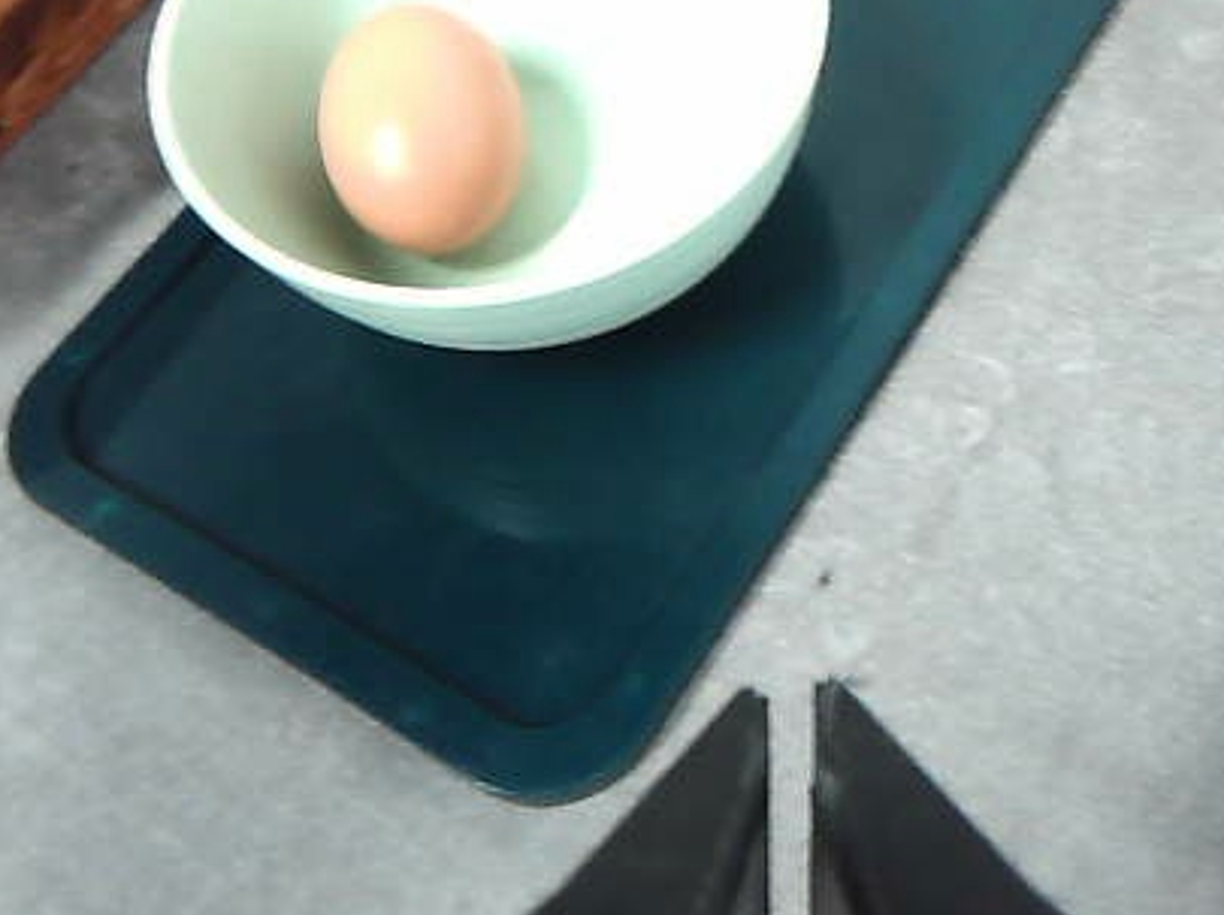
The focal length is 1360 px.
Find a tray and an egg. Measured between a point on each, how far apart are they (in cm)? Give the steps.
Tray: pixel (503, 545), depth ≈ 28.2 cm
Egg: pixel (421, 119), depth ≈ 27.7 cm
Gap across the image ≈ 8.8 cm
Depth gap = 28.2 − 27.7 = 0.5 cm
Distance = √(gap across the image² + depth gap²) = √(8.8² + 0.5²) = 8.8 cm
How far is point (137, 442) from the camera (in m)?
0.30
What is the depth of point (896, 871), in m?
0.09
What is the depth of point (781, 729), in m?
0.27
